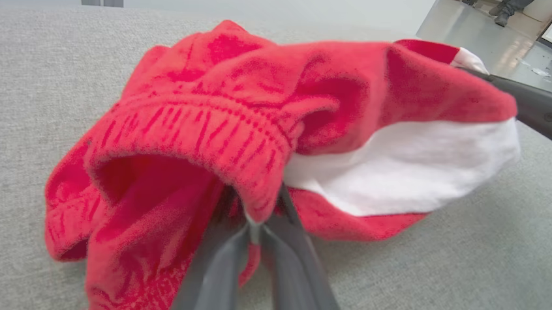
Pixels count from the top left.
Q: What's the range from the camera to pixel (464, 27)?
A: Approximately 3056 mm.
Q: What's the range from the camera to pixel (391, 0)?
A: Approximately 969 mm.
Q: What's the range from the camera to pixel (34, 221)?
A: Approximately 136 mm.
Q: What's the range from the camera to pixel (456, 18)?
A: Approximately 3251 mm.
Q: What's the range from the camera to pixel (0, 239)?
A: Approximately 125 mm.
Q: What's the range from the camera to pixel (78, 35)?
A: Approximately 259 mm.
